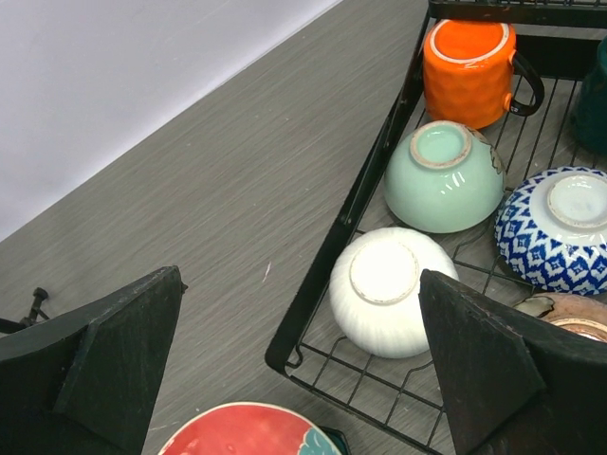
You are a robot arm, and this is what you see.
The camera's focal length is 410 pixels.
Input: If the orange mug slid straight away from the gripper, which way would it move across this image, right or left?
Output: Right
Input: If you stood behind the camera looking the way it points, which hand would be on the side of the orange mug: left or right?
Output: Right
